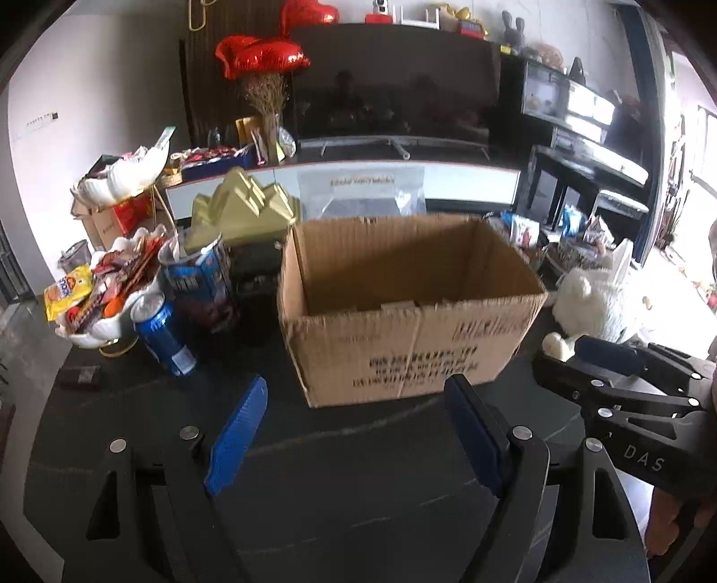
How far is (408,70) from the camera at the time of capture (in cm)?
106.1

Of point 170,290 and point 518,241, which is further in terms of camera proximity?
point 518,241

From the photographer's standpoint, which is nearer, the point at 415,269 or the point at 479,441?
the point at 479,441

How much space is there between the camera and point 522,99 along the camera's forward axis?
1.008 m

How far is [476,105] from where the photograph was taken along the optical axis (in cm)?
119.2

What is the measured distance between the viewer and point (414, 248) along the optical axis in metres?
0.329

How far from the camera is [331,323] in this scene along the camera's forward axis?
0.635ft

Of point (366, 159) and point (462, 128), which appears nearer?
point (366, 159)

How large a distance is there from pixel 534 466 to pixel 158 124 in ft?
11.678

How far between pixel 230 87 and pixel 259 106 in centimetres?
27.4

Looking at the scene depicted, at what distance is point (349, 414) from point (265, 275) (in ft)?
0.695

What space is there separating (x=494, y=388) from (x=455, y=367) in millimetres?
95

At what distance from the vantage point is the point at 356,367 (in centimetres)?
23.8

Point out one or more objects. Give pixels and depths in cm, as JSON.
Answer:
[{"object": "open cardboard box", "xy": [403, 323], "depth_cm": 20.1}, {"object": "snack tub", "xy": [202, 283], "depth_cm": 31.1}, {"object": "gold box", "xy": [242, 211], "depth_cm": 38.7}, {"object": "blue can", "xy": [164, 332], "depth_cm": 26.8}]

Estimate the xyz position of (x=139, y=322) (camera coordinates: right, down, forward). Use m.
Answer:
(-0.251, 0.020, 0.247)

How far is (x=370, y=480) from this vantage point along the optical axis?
0.235 m

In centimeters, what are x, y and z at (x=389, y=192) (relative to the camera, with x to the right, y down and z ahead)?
(5.4, -18.0, 41.5)

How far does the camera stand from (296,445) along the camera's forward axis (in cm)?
26.4
